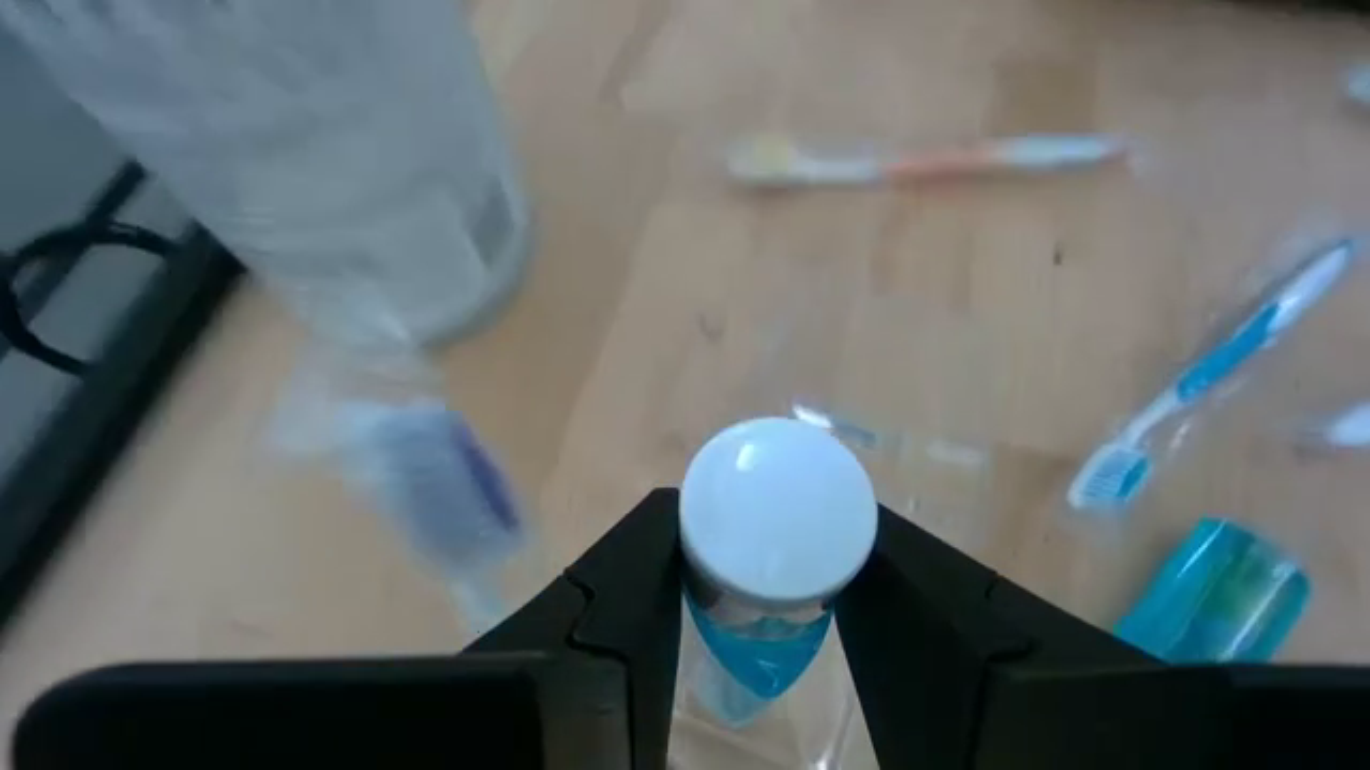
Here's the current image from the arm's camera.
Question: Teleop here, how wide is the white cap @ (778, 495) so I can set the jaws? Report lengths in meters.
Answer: 0.02 m

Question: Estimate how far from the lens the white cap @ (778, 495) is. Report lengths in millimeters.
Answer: 77 mm

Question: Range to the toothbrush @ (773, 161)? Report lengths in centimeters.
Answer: 32 cm

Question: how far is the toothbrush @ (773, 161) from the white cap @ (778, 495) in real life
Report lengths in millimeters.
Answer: 267 mm

